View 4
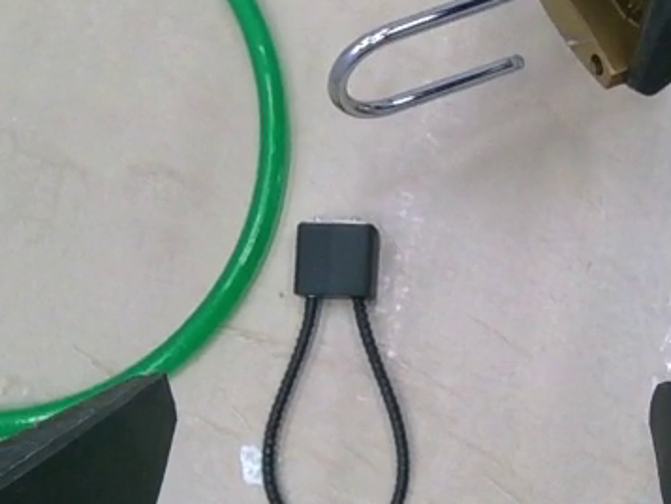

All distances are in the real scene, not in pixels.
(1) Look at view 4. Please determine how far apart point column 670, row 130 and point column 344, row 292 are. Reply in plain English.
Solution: The distance separating point column 670, row 130 and point column 344, row 292 is roughly 0.164 m.
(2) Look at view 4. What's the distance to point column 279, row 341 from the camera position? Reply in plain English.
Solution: Point column 279, row 341 lies at roughly 0.357 m from the camera.
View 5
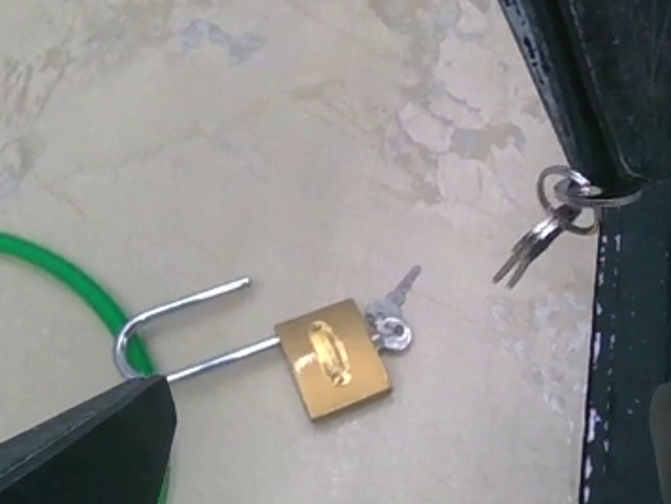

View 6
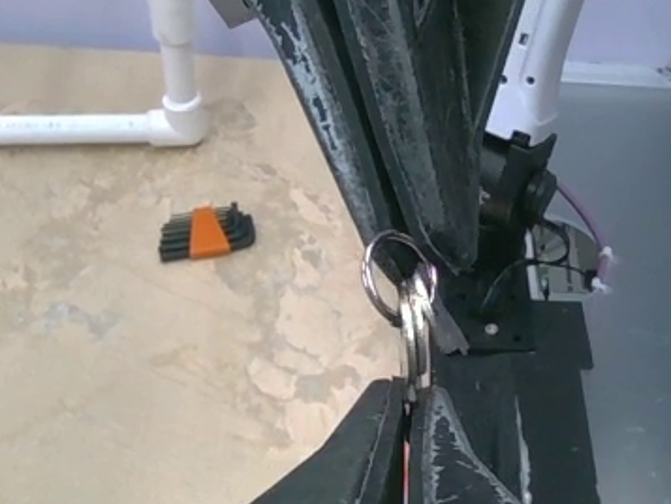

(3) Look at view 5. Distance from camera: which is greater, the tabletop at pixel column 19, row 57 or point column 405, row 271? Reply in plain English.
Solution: Of the tabletop at pixel column 19, row 57 and point column 405, row 271, the camera is farther from the tabletop at pixel column 19, row 57.
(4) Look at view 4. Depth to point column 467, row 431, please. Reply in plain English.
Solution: The distance from the camera to point column 467, row 431 is 0.339 m.
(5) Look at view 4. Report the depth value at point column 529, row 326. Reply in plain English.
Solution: The distance between the lens and point column 529, row 326 is 0.344 m.
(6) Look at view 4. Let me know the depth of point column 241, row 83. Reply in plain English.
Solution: Looking through the camera, point column 241, row 83 is about 0.380 m away.
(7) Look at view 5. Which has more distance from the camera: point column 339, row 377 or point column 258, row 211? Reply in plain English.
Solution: Of point column 258, row 211 and point column 339, row 377, the one sitting further away is point column 258, row 211.
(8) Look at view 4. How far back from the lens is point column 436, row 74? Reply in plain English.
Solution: The estimated depth of point column 436, row 74 from the camera is 0.370 m.
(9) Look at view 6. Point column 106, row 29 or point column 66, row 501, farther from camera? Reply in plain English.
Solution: Depth comparison of point column 106, row 29 and point column 66, row 501: the farther is point column 106, row 29.
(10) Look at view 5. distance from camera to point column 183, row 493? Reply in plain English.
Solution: Point column 183, row 493 has a depth from the camera of 0.413 m.
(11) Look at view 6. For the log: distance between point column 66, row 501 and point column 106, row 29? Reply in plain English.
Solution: Point column 106, row 29 lies at a distance from point column 66, row 501 of about 0.520 m.
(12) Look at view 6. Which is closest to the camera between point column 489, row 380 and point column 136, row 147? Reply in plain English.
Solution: Depth-wise, of point column 489, row 380 and point column 136, row 147, the nearer is point column 489, row 380.
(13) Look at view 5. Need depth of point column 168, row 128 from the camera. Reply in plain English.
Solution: The distance from the camera to point column 168, row 128 is 0.528 m.
